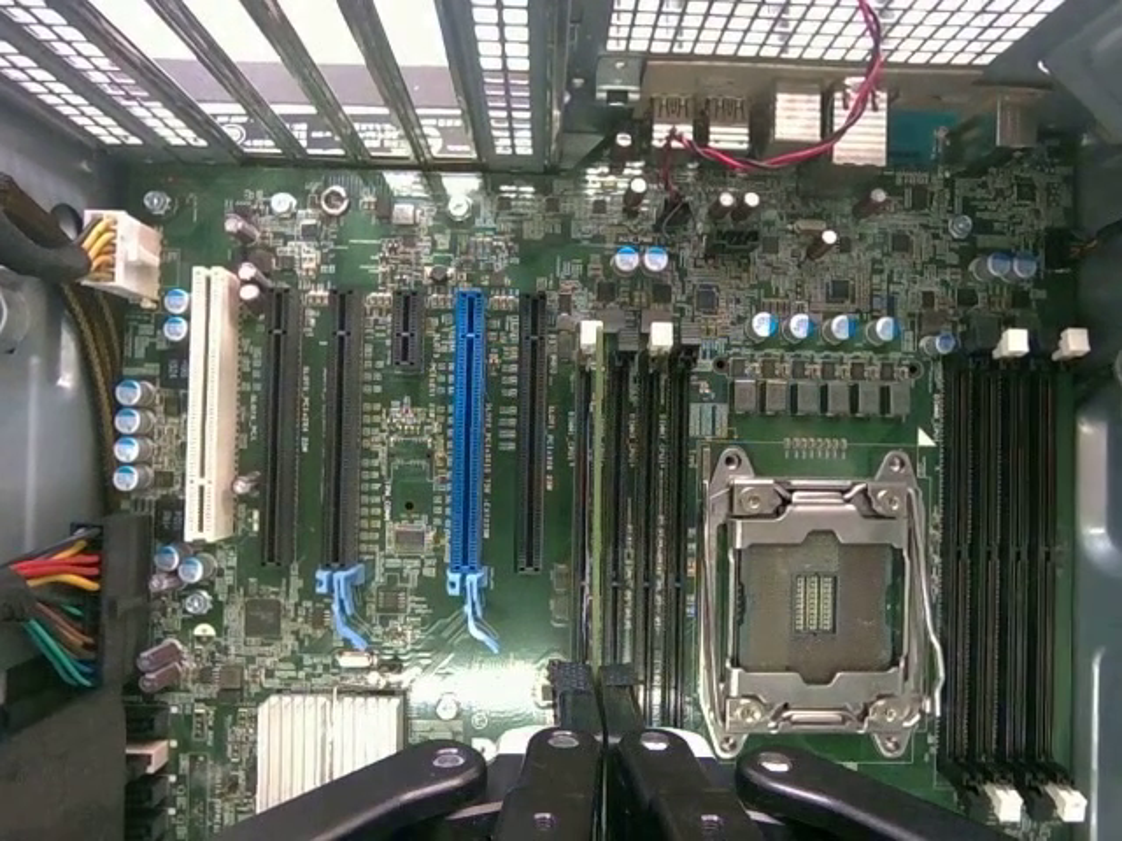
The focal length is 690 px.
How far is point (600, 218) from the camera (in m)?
0.233
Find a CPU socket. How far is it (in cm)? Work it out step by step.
Position in the image: (816, 622)
Edge pixels: (819, 480), (822, 732)
Size in the image = sqrt((822 - 819)**2 + (732 - 480)**2) = 252 px
Real size ~ 8.3 cm
Depth = focal length * real size / size in the image = 690 * 8.3 / 252 = 22.7 cm
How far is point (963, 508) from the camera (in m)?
0.231
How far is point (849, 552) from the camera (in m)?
0.230
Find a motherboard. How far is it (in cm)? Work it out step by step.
Position in the image: (688, 424)
Edge pixels: (123, 494), (1066, 490)
Size in the image = sqrt((1066 - 123)**2 + (494 - 490)**2) = 943 px
Real size ~ 31.9 cm
Depth = focal length * real size / size in the image = 690 * 31.9 / 943 = 23.3 cm
